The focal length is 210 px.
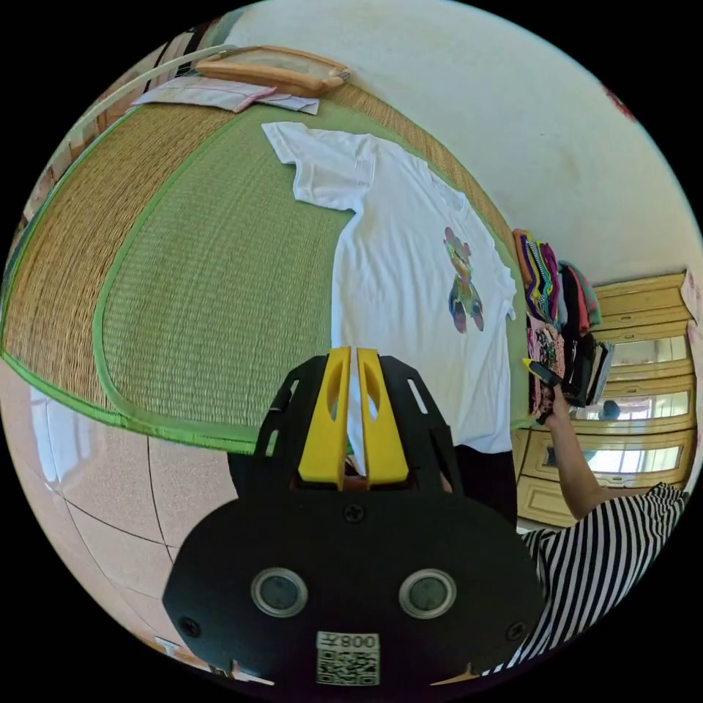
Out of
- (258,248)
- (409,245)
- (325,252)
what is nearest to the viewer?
(258,248)

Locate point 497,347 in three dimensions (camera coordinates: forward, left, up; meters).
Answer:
(0.499, -0.392, 0.030)

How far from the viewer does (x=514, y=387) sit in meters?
0.588

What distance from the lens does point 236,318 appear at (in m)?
0.183

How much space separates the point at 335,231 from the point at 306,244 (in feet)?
0.171

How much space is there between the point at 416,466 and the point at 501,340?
612 millimetres

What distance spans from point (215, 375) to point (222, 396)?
0.068 ft

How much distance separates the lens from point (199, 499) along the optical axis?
1.797 feet

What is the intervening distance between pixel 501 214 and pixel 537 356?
73.4 centimetres

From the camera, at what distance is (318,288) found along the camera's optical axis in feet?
0.773

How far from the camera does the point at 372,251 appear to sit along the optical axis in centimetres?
28.1

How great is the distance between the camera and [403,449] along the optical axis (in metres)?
0.070

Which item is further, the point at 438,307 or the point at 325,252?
the point at 438,307

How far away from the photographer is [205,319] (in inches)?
6.54

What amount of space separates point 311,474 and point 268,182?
33.1 cm

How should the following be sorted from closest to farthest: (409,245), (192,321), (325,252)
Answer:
(192,321) < (325,252) < (409,245)

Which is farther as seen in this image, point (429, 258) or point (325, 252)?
point (429, 258)

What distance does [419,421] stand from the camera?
78mm

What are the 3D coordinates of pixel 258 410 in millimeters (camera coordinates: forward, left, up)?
(187, 96, -51)

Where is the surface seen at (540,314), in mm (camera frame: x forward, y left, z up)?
(870, -1031, 244)

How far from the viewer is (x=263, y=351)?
0.196 m

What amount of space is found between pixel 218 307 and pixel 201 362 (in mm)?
57

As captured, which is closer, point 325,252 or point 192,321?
point 192,321
